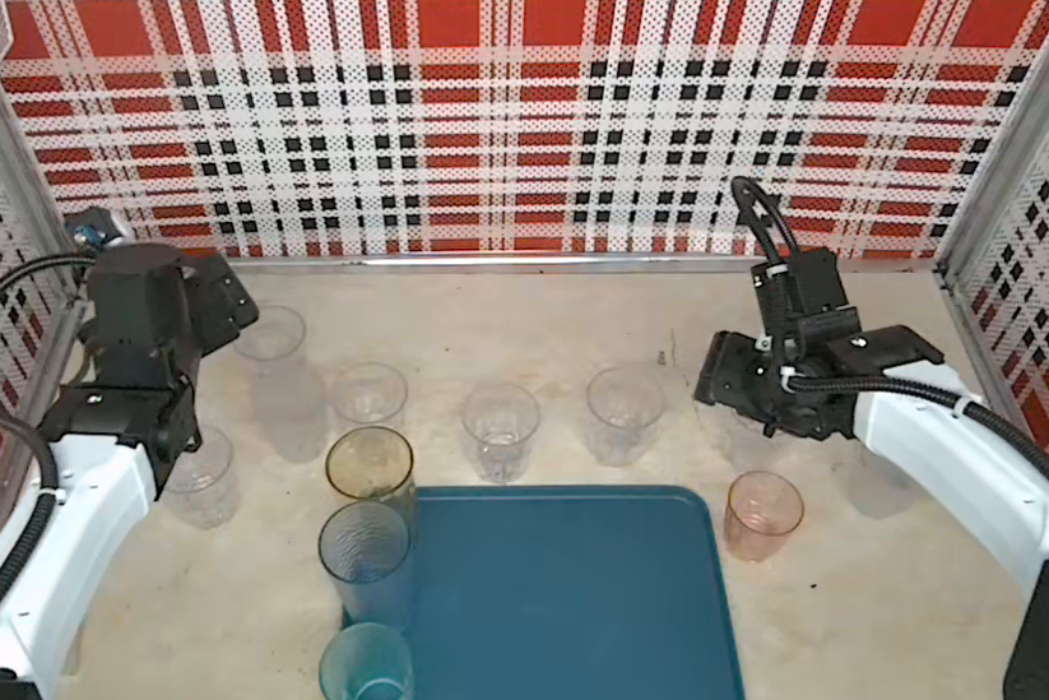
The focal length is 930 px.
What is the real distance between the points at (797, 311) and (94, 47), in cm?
79.5
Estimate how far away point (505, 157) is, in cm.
117.5
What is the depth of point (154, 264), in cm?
63.5
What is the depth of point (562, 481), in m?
1.036
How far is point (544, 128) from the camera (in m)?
1.134
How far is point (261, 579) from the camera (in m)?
0.962
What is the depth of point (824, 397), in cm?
65.0
